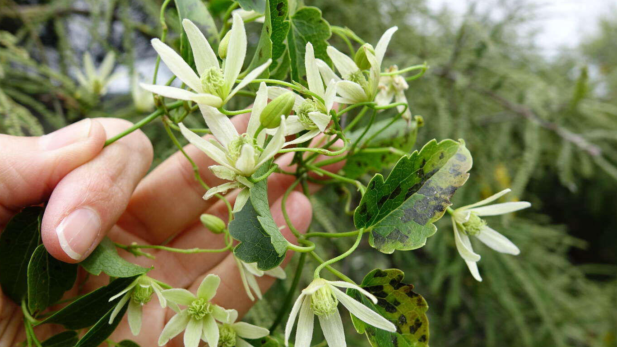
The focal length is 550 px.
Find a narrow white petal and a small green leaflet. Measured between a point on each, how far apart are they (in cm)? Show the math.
Narrow white petal: at (235, 50), depth ≈ 13.3 cm
Small green leaflet: at (412, 195), depth ≈ 13.3 cm
Difference across the image ≈ 5.5 cm
Depth difference = 13.3 - 13.3 = 0.0 cm
Distance = √(difference across the image² + depth difference²) = √(5.5² + 0.0²) = 5.5 cm
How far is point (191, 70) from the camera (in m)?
0.136
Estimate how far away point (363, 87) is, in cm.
14.4
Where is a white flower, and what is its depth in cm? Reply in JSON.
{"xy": [206, 67], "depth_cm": 13.7}
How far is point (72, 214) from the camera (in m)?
0.148
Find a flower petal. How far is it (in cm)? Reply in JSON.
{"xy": [200, 48], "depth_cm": 13.6}
